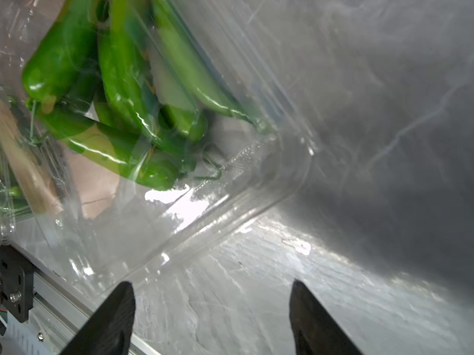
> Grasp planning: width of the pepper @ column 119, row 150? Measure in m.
approx. 0.022 metres
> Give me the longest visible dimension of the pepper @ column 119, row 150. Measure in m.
approx. 0.095 metres
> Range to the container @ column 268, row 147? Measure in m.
approx. 0.148 metres
